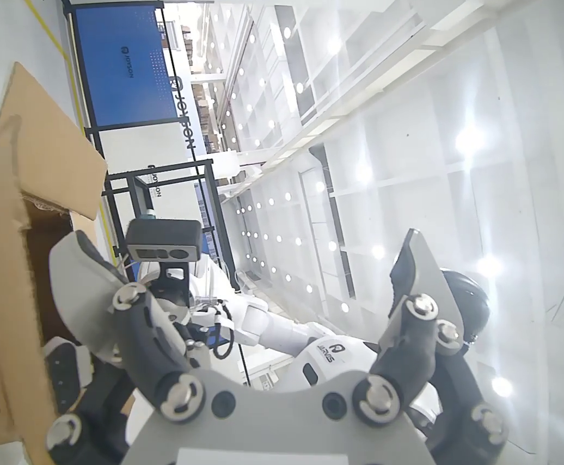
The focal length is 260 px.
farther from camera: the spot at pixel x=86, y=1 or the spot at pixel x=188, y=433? It's the spot at pixel x=86, y=1.
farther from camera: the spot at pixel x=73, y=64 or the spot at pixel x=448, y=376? It's the spot at pixel x=73, y=64.
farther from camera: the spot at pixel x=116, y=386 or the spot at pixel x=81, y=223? It's the spot at pixel x=81, y=223.
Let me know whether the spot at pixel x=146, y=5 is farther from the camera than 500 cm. no
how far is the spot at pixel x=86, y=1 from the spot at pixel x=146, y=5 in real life I get 64 cm.
